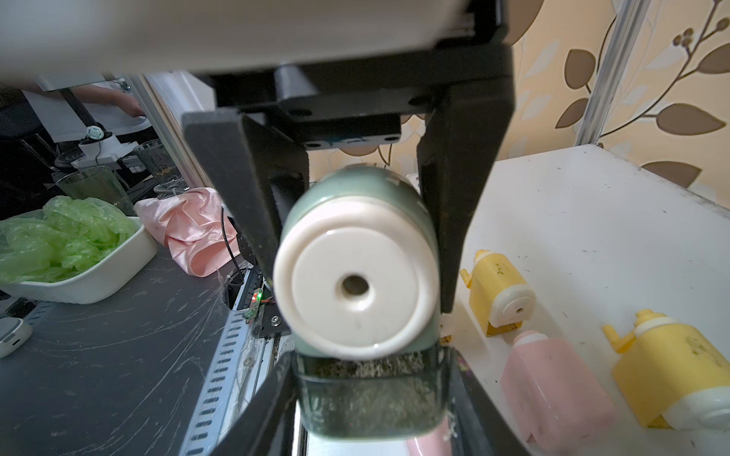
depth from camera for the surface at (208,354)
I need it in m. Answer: Estimated at 0.348 m.
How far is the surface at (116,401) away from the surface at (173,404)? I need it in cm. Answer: 8.2 cm or so.
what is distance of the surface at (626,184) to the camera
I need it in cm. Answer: Roughly 50.0 cm from the viewpoint.
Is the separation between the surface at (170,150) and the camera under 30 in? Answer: Yes
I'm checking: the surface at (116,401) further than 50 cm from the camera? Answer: No
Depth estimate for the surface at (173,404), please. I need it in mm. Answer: Close to 306 mm.
